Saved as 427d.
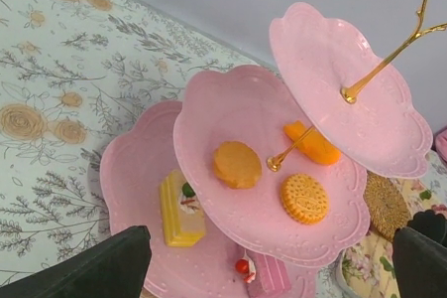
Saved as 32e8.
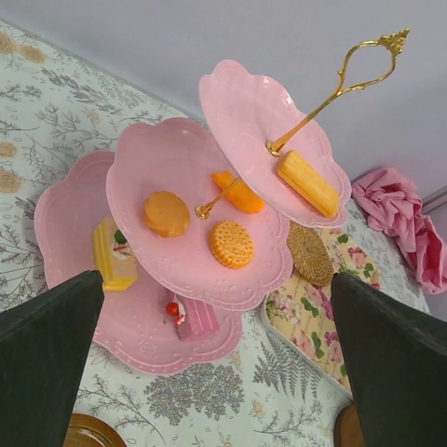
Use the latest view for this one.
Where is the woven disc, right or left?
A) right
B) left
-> A) right
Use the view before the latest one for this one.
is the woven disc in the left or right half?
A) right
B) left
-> A) right
